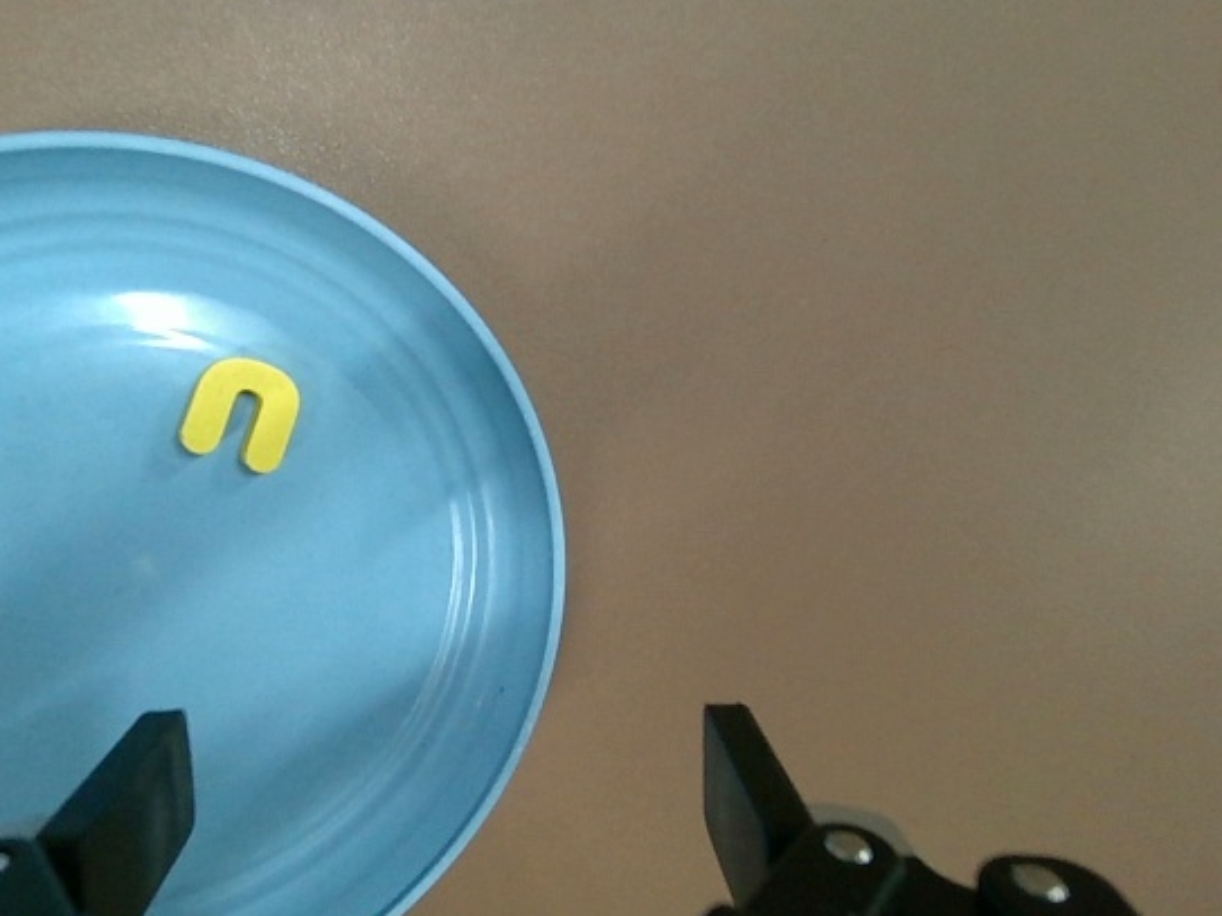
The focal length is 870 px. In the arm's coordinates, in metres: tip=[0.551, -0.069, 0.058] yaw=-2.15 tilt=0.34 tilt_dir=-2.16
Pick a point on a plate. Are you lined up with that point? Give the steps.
Plate: pixel (455, 599)
Where the gripper would land: (385, 619)
Error right in the picture ≈ 0.018 m
Error up in the picture ≈ 0.003 m
Picture right, in the arm's axes = (cos(yaw), sin(yaw)) = (cos(-2.15), sin(-2.15)) = (-0.547, -0.837)
Picture up, in the arm's axes = (-sin(yaw), cos(yaw)) = (0.837, -0.547)
Move = error right × picture right + error up × picture up = 0.018 × (-0.547, -0.837) + 0.003 × (0.837, -0.547) = (-0.007, -0.017) m
Target = tip + move = (0.551, -0.069) + (-0.007, -0.017) = (0.544, -0.086) m
Distance to move = √((-0.007)² + (-0.017)²) = 0.018 m
Lined up (within 0.02 m)? 0.018 < 0.02, so yes
